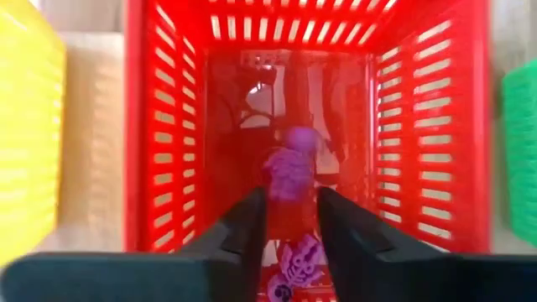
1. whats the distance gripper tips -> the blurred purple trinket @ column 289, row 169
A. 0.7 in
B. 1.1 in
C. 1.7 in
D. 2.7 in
B. 1.1 in
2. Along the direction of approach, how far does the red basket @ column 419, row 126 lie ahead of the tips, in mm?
13 mm
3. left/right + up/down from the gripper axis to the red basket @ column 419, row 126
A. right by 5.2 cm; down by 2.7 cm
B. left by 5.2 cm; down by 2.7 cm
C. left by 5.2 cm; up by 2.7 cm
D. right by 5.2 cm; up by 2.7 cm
D. right by 5.2 cm; up by 2.7 cm
